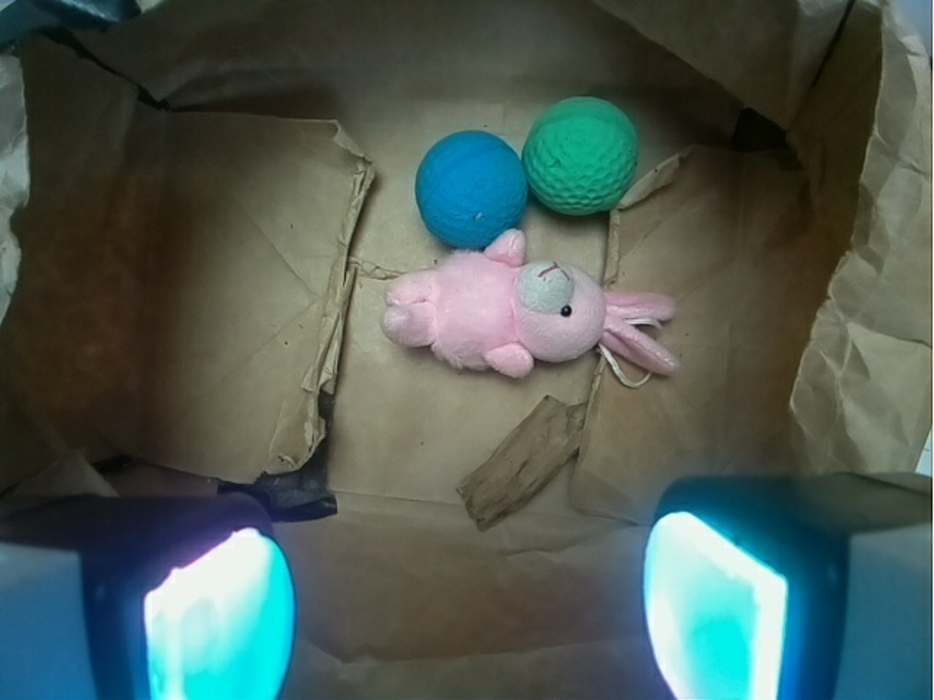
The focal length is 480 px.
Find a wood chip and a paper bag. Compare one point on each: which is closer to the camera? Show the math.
Wood chip: pixel (523, 461), depth: about 18.6 cm
Paper bag: pixel (860, 263), depth: about 8.9 cm
Depths: 8.9 < 18.6
Answer: paper bag
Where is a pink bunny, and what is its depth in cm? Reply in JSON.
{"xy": [511, 314], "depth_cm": 16.5}
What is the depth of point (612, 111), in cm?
15.4
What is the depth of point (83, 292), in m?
0.179
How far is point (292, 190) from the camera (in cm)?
19.2
